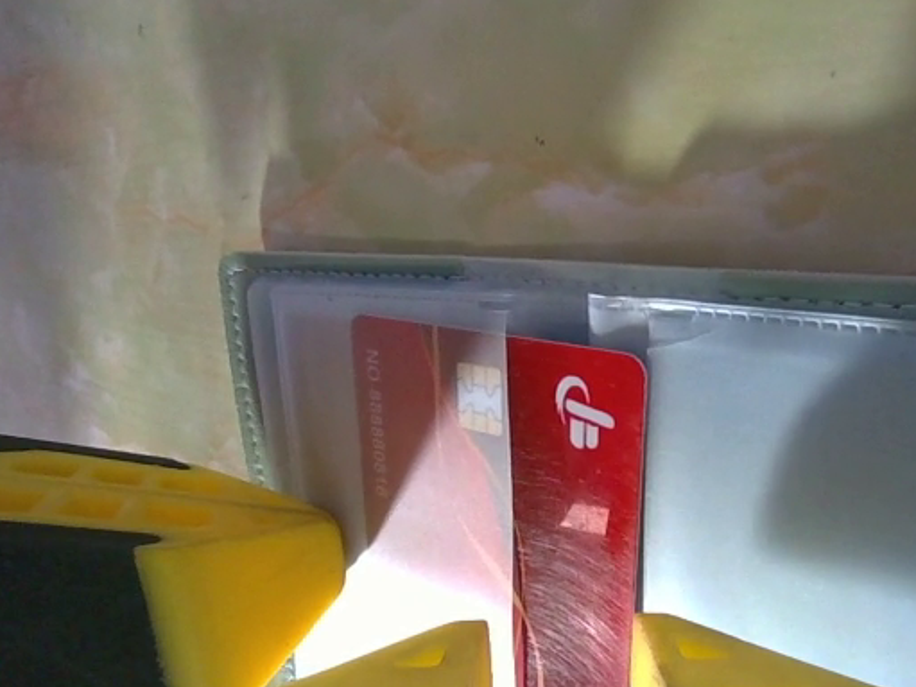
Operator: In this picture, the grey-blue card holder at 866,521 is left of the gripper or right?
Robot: right
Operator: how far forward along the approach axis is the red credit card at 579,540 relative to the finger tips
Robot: 0.6 inches
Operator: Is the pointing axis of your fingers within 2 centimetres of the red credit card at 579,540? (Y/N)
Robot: Y
